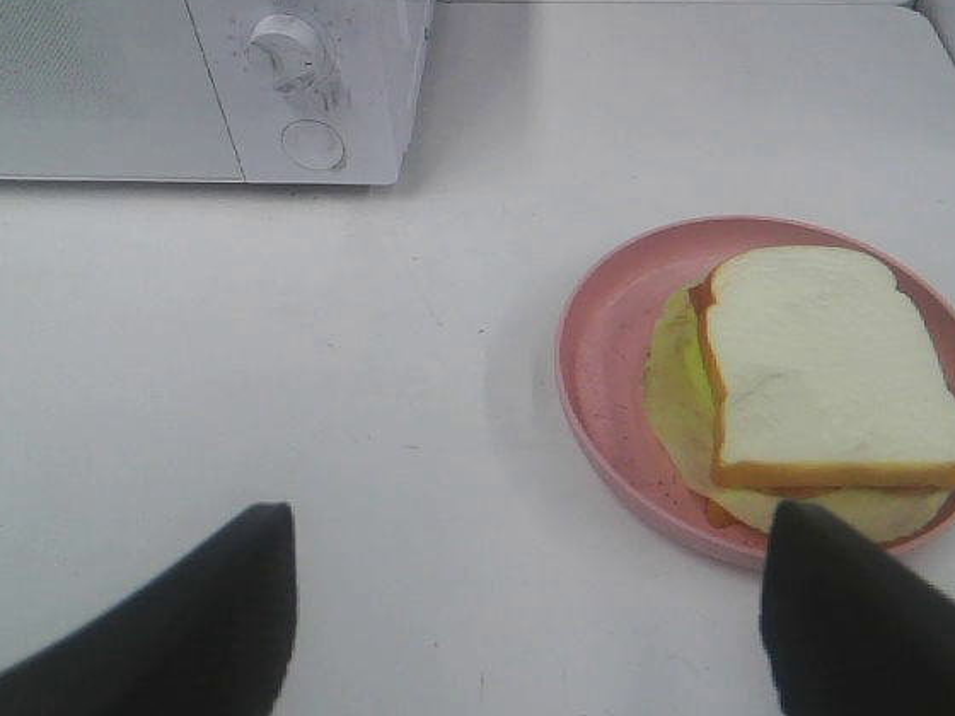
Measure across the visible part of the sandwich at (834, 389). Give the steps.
Physical size ≈ 12.9 cm
Edges: (674, 463), (931, 345)
Apparent size = √((931 − 674)² + (463 − 345)²) = 283 px
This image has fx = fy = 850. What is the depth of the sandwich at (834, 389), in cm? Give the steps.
Depth = focal length × physical size / apparent size = 850 × 12.9 / 283 = 38.7 cm
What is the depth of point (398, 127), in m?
0.505
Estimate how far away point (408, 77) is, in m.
0.532
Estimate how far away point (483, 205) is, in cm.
53.1
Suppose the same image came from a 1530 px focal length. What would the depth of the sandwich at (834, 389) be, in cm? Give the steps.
Depth = focal length × physical size / apparent size = 1530 × 12.9 / 283 = 69.7 cm
